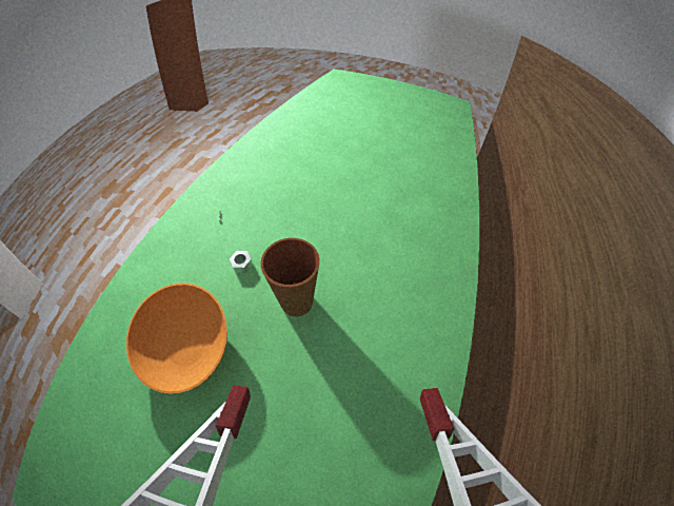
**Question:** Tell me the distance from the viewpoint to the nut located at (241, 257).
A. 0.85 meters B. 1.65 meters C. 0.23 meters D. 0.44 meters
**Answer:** D

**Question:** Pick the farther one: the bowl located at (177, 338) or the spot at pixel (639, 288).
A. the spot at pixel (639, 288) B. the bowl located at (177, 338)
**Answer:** B

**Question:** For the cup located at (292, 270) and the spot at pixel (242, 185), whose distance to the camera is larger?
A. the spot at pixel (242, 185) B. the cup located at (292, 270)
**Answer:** A

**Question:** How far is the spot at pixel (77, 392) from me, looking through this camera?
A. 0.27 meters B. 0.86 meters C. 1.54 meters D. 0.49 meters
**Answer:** A

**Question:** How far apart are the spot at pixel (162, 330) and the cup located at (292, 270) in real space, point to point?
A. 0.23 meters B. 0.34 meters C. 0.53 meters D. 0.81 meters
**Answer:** A

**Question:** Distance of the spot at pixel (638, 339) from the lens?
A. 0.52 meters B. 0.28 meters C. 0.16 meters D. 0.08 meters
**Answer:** C

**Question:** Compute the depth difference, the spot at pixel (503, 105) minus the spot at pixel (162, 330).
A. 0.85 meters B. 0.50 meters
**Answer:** B

